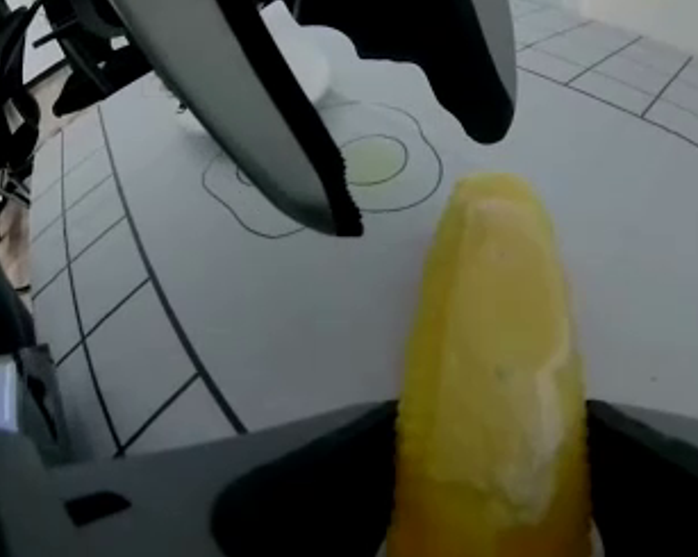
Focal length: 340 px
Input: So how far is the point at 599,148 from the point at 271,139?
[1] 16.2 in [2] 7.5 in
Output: 2
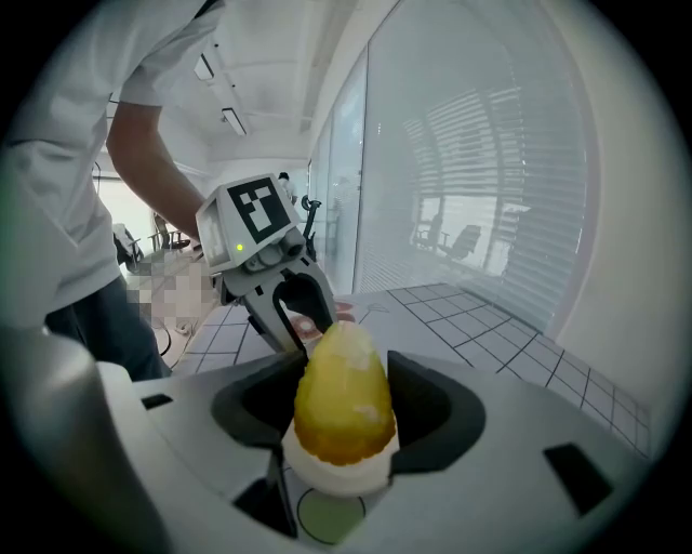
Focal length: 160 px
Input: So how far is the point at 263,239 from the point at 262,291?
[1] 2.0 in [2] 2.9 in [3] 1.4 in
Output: 1
